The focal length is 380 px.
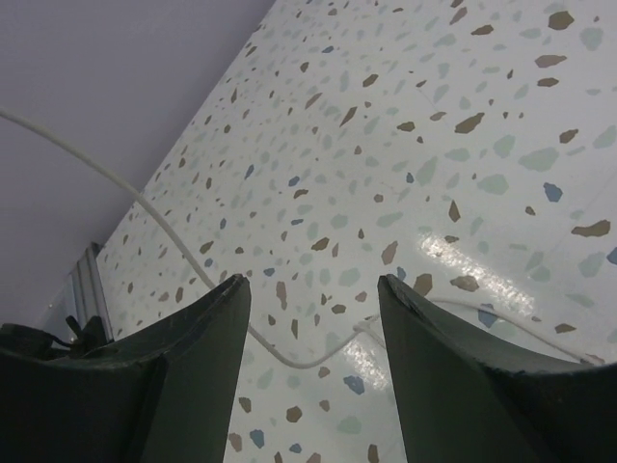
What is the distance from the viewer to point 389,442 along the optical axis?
0.249 meters

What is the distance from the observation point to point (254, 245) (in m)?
0.415

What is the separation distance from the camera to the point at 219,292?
0.119m

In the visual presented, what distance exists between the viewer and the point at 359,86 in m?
0.413

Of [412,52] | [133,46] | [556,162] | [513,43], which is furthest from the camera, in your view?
[133,46]

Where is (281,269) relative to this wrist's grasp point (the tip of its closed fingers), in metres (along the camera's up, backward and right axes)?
(-0.014, -0.226, -0.033)

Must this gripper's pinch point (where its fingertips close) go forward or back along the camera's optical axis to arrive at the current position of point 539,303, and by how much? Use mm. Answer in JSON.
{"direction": "forward", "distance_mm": 78}

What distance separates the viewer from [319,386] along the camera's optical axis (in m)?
0.298

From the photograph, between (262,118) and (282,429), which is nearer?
(282,429)

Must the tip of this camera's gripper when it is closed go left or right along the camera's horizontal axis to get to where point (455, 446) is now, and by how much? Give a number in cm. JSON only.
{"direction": "right", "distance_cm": 2.8}

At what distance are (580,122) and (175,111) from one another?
615 millimetres

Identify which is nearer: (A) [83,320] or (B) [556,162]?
(B) [556,162]

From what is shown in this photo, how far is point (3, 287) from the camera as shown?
0.664m

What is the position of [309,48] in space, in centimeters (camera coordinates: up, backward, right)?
(25.4, -50.7, -0.8)

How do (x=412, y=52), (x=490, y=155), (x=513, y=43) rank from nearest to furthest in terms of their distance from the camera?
1. (x=490, y=155)
2. (x=513, y=43)
3. (x=412, y=52)

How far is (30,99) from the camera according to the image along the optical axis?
55.8 cm

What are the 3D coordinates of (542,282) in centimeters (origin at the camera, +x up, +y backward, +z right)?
(-2.7, -23.1, 13.9)

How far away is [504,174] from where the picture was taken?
272 mm

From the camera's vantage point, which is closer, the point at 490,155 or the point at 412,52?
the point at 490,155

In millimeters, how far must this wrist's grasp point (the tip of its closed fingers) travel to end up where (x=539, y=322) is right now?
157

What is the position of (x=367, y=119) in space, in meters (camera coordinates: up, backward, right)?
(0.120, -0.383, 0.052)

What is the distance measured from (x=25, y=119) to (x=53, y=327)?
0.357 m

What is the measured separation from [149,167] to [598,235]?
26.68 inches

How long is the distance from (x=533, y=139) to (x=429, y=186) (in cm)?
8.0

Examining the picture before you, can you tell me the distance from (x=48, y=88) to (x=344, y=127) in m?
0.473

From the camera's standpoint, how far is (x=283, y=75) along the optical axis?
20.53 inches

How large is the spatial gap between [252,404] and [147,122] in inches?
20.85
